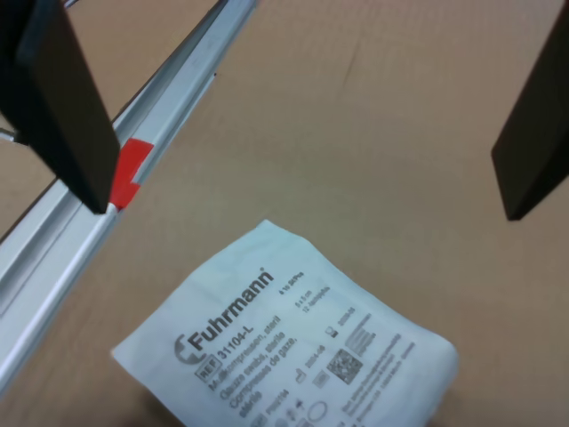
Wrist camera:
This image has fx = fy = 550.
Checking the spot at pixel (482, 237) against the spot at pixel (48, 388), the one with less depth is the spot at pixel (48, 388).
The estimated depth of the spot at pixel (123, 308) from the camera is 8.1 inches.
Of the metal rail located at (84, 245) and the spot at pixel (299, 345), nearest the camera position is the spot at pixel (299, 345).
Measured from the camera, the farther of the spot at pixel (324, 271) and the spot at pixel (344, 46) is the spot at pixel (344, 46).
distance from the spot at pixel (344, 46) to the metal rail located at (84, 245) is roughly 8.0 inches
